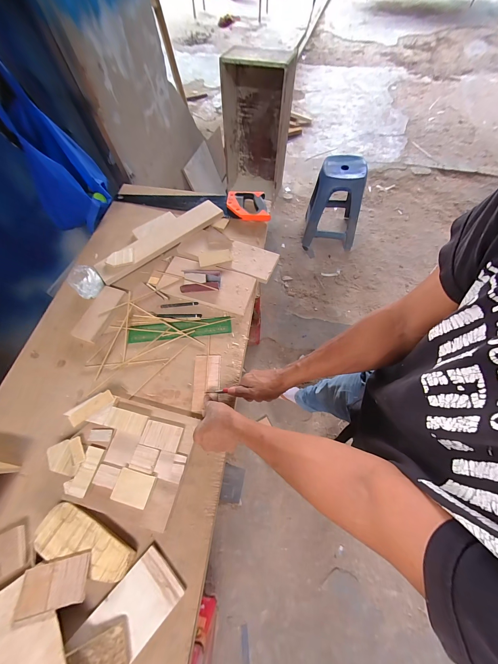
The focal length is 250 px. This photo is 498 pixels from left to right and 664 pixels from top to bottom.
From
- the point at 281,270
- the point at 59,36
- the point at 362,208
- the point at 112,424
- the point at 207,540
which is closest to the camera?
the point at 207,540

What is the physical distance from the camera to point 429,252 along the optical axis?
5.566ft

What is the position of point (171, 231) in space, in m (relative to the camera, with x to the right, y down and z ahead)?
(-0.232, -0.301, 0.736)

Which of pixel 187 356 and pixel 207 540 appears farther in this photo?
pixel 187 356

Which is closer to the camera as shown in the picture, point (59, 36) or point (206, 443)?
point (206, 443)

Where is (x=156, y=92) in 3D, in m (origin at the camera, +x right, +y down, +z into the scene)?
(-0.435, -1.132, 1.162)

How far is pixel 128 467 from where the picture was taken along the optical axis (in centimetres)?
46.1

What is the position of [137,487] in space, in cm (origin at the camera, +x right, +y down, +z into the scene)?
(-20.1, 28.0, 44.3)

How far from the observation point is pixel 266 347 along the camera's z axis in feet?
4.733

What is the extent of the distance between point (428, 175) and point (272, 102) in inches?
56.32

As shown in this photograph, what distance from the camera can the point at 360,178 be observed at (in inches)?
55.08

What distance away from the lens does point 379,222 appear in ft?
6.214

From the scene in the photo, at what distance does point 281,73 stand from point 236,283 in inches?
65.14

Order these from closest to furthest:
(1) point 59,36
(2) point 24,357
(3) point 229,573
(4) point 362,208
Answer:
1. (2) point 24,357
2. (1) point 59,36
3. (3) point 229,573
4. (4) point 362,208

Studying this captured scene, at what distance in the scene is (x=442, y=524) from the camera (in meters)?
0.185

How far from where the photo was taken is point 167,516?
1.432ft

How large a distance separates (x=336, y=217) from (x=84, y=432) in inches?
80.75

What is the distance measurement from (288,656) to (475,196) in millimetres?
2868

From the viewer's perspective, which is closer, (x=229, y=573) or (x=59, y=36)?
(x=59, y=36)

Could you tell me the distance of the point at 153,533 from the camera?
0.434 meters

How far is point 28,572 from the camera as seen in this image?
0.390 meters

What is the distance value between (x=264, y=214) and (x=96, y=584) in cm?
89.8

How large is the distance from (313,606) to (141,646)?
36.40 inches
